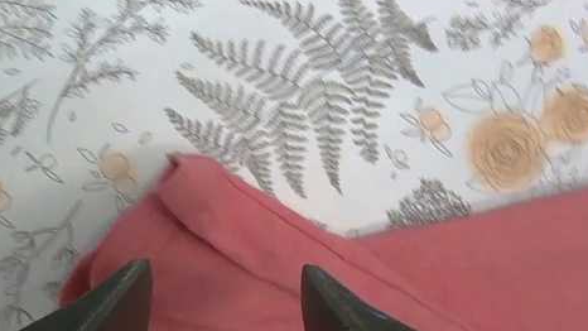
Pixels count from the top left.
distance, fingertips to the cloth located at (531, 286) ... 0.179 m
